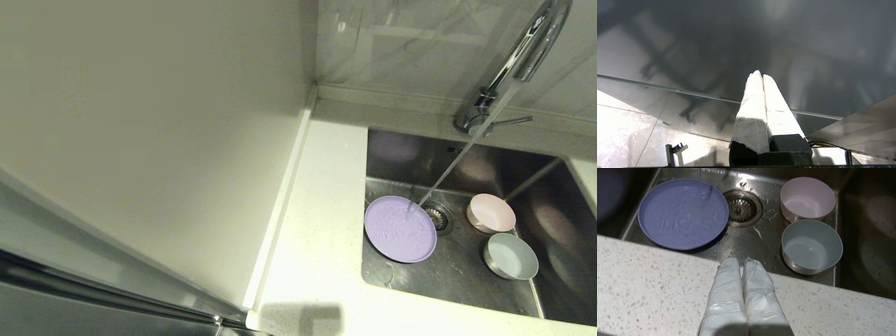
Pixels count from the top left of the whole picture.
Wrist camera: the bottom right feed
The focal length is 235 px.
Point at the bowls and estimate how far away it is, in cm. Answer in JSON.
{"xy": [812, 246], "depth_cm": 51.6}
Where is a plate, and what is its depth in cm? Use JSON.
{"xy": [683, 213], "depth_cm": 54.4}
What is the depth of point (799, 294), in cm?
23.2
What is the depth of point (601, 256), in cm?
25.4
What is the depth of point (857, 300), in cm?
23.0
